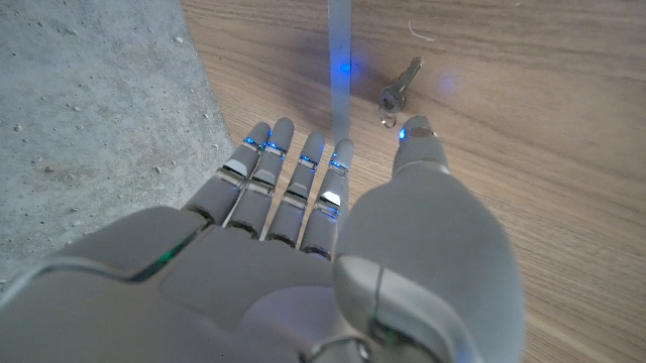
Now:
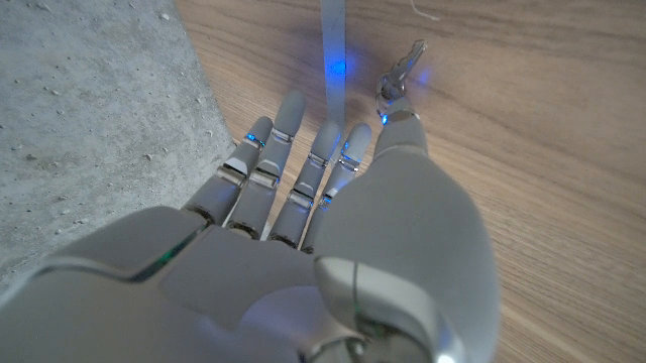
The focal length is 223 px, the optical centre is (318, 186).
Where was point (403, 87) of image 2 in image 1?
[403, 98]
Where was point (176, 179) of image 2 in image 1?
[182, 192]
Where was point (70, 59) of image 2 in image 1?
[91, 78]
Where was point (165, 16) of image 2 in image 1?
[179, 39]
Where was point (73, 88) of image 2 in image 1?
[92, 104]
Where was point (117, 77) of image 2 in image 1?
[133, 94]
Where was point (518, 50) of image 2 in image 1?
[500, 64]
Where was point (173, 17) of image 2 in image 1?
[186, 40]
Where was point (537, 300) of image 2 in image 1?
[534, 292]
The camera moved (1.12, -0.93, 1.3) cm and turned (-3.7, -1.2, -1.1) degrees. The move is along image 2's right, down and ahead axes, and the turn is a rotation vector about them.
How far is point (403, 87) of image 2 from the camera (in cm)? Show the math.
Match in image 1: (403, 98)
Lens distortion: small, but non-square pixels can throw off triangulation
Estimated depth ≈ 14.0 cm
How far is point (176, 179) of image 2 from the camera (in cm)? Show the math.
Match in image 1: (182, 192)
Lens distortion: small
Corrected for the turn = (182, 192) rotated by (3.7, 1.2, 1.1) degrees = (188, 175)
Disparity in x = 188 - 176 = 12 px
Pixels from centre = 188 - 318 = -130 px
Depth = (focal length * move right - pixels from centre * move ahead) / disparity = (223 * 1.12 - (-130) * 1.3) / 12 = (249.76 - (-169)) / 12 = 418.76 / 12 = 34.9 cm
